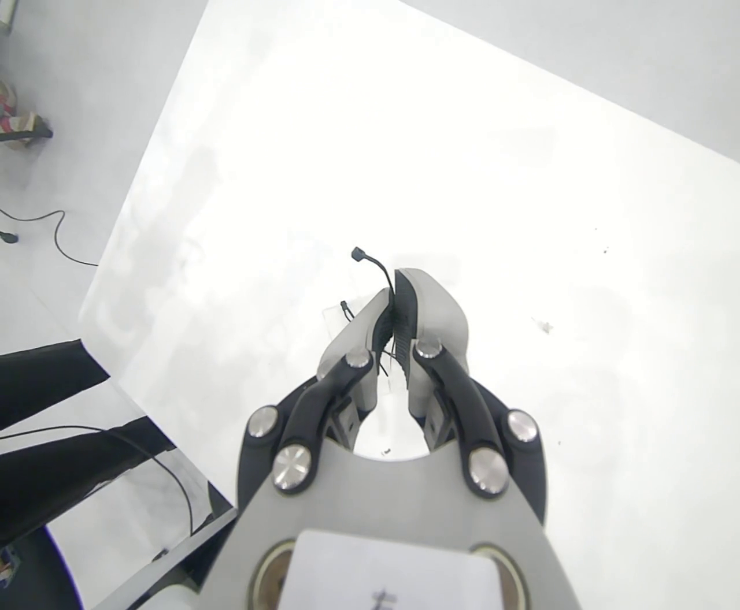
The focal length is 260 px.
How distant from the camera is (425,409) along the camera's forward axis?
8.9 cm

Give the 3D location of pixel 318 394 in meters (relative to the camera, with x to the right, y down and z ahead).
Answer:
(-0.022, 0.032, 0.075)

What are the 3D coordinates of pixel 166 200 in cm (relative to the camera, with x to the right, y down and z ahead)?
(-29.4, -11.1, 33.5)

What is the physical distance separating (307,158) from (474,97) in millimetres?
179

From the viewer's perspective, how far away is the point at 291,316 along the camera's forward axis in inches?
11.70

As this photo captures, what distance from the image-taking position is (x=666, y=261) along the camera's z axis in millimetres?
209

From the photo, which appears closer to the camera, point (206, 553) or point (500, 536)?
point (500, 536)

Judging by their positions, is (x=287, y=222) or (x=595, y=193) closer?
(x=595, y=193)

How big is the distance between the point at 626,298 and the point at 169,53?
183.2 centimetres

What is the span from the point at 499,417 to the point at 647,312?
23.1cm

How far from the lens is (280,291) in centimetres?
29.9

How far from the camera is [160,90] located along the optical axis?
116.1 cm

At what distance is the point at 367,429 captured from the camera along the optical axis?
0.279m

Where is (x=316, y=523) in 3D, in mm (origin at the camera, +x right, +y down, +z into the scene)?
(-15, 47, 51)

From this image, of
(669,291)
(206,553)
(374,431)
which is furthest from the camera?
(206,553)

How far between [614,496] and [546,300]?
179mm

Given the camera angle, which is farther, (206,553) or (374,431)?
(206,553)

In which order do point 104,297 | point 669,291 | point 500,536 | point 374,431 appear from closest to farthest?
point 500,536, point 669,291, point 374,431, point 104,297

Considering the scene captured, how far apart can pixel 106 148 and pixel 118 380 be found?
1.558 meters

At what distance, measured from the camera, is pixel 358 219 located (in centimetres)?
27.2

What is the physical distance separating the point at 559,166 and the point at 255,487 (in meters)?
0.285

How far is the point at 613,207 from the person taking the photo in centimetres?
21.6

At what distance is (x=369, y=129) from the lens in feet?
0.868
